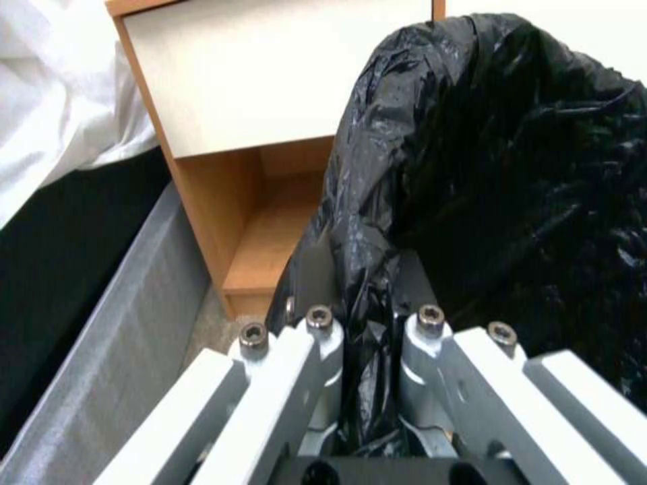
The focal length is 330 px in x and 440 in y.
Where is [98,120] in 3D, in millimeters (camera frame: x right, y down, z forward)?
(-306, -128, 446)

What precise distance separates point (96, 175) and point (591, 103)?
545 millimetres

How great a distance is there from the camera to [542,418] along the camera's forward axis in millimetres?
61

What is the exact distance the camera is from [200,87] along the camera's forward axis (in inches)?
16.73

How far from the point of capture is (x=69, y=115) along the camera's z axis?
1.096 feet

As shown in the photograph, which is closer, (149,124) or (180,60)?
(180,60)

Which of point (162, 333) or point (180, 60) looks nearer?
point (180, 60)

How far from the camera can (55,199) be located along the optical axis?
0.397 m

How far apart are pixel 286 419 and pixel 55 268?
0.454m

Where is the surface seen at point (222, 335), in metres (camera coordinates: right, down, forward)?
(-0.187, 0.129, 0.622)

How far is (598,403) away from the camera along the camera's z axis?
66 millimetres

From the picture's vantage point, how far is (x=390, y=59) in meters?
0.138

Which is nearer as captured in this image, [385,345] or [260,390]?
[260,390]

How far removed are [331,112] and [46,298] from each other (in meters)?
0.380

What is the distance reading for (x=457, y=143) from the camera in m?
0.156

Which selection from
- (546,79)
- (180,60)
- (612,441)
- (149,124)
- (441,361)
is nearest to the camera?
(612,441)

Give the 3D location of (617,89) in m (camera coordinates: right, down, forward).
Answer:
(0.147, -0.058, 0.161)

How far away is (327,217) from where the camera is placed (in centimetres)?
13.2

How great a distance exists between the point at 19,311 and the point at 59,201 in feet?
0.352

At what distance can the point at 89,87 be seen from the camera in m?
0.434

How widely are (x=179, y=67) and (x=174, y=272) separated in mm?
275

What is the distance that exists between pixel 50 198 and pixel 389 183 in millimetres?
446

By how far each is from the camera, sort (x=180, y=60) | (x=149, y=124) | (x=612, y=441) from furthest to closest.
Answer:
1. (x=149, y=124)
2. (x=180, y=60)
3. (x=612, y=441)
